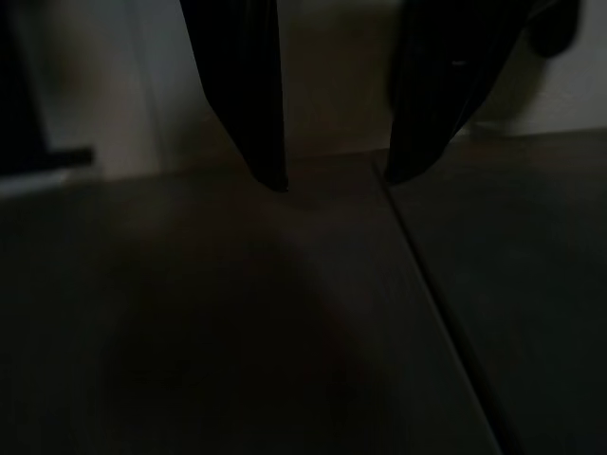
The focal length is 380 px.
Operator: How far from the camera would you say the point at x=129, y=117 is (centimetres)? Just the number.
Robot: 66.0
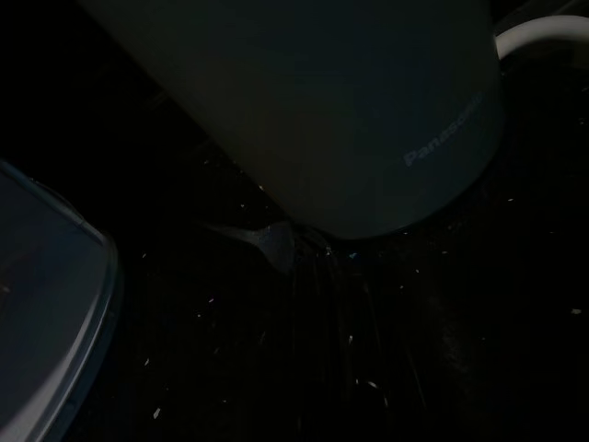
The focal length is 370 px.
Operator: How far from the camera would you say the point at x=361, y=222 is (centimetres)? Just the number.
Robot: 11.6
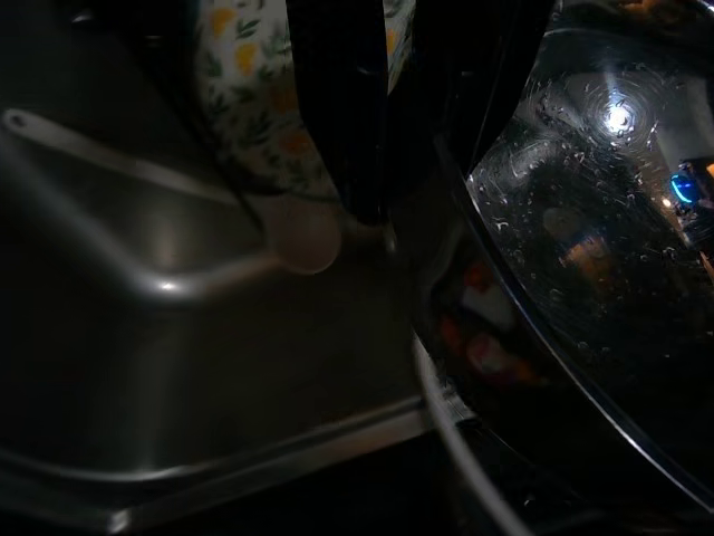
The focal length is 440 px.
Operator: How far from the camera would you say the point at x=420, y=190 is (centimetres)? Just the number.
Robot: 6.9
